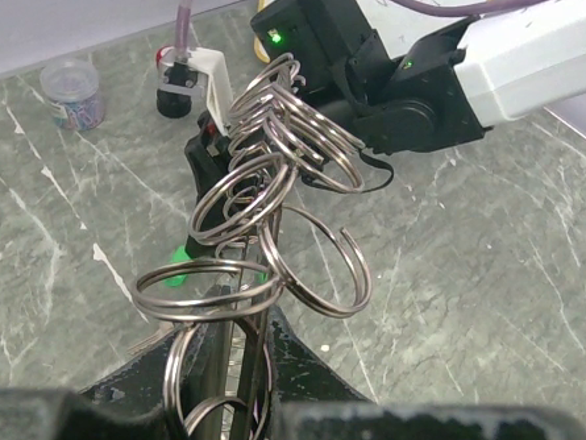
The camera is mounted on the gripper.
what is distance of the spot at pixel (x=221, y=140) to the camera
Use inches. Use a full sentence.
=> Seen from the camera, the spot at pixel (x=221, y=140) lies at a depth of 15.7 in.
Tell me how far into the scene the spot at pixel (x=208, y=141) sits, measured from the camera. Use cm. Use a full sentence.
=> From where the picture was taken, the spot at pixel (x=208, y=141) is about 40.1 cm away.
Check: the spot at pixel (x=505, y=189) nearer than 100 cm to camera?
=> Yes.
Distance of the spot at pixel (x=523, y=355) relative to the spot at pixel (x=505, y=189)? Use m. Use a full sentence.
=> The estimated distance from the spot at pixel (x=523, y=355) to the spot at pixel (x=505, y=189) is 0.211 m.
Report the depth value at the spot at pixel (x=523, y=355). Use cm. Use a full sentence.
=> In this image, the depth of the spot at pixel (x=523, y=355) is roughly 48.4 cm.
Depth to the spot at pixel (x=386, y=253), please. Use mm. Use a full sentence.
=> The z-distance from the camera to the spot at pixel (x=386, y=253) is 532 mm.
